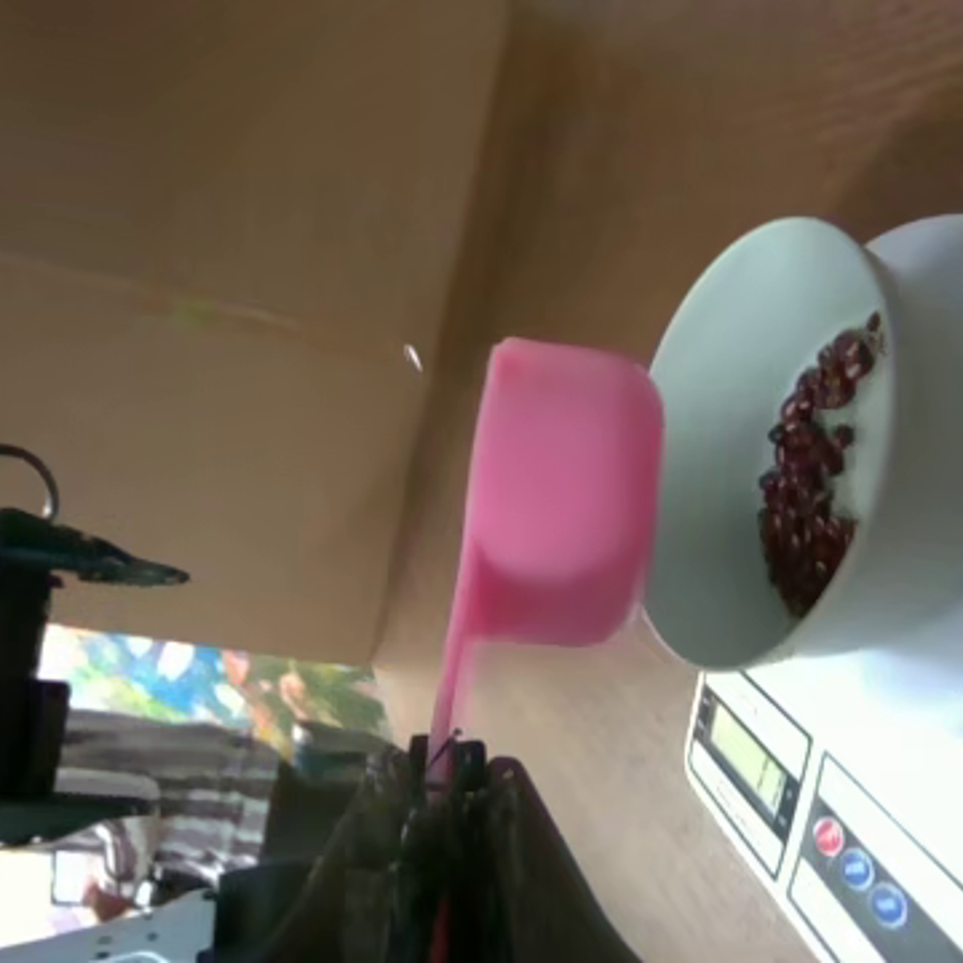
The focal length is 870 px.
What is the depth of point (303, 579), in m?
1.083
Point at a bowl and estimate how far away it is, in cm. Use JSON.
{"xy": [798, 284], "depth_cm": 24.6}
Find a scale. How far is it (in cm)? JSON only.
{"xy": [910, 763], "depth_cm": 23.3}
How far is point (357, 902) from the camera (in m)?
0.063
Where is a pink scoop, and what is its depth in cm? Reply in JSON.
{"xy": [560, 522], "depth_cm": 10.8}
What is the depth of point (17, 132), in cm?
89.3
